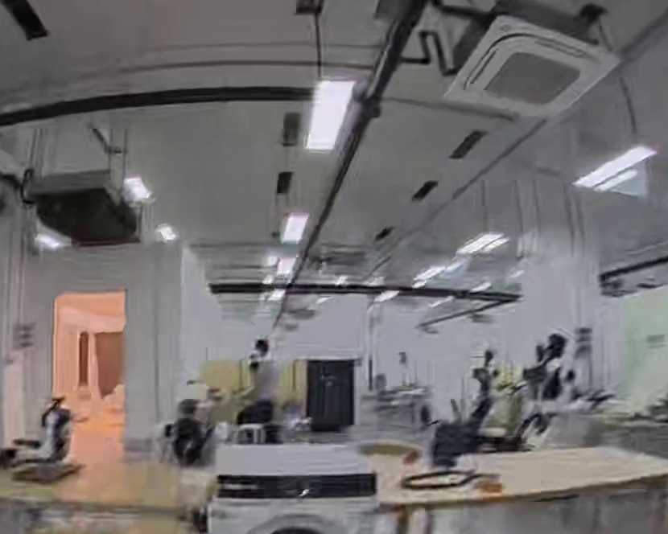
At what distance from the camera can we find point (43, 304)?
19.494 ft

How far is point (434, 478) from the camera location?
6.006 ft

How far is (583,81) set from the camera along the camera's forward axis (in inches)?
123.83

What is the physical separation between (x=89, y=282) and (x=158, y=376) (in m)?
1.800

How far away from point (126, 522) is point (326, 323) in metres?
5.973

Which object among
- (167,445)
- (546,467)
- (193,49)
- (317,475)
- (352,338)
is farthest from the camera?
(352,338)

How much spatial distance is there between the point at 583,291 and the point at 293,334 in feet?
15.613

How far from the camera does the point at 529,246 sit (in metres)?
6.897

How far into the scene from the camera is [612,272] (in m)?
6.644

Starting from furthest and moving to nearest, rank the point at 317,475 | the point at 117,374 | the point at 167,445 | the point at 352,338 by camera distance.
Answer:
the point at 352,338 → the point at 117,374 → the point at 167,445 → the point at 317,475

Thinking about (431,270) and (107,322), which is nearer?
(107,322)

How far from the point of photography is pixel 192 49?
15.114 ft

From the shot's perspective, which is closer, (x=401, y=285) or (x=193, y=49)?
(x=193, y=49)

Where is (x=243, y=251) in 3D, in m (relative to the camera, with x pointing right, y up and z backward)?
(-1.532, 0.290, -7.819)

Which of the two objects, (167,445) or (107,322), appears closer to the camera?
(167,445)

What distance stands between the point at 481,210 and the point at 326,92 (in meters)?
4.988

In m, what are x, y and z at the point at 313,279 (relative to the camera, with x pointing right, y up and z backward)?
(-0.344, -0.209, -7.847)

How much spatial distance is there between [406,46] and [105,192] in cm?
371.8

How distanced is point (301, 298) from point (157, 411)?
3.058 meters

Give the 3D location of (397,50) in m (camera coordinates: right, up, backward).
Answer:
(0.577, 1.795, -3.603)

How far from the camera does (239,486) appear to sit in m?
1.404

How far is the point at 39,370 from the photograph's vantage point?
5.662m

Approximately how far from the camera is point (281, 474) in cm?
144.1
